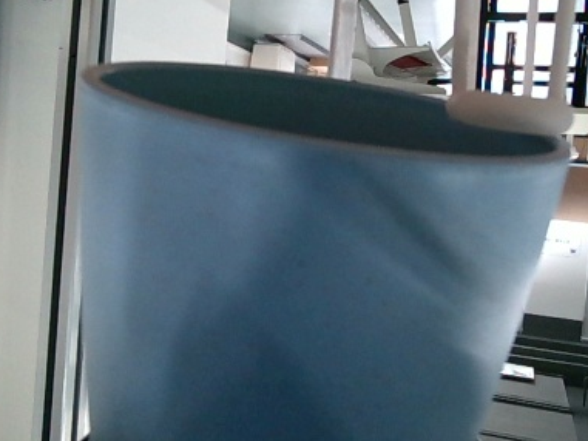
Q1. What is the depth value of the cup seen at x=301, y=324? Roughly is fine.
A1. About 0.07 meters.

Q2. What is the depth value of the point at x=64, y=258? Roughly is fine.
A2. About 0.60 meters.

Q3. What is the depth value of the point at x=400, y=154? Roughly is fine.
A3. About 0.06 meters.

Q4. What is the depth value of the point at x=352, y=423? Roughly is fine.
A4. About 0.08 meters.

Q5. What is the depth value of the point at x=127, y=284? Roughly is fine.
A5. About 0.08 meters.

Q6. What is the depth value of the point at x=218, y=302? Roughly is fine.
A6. About 0.07 meters.

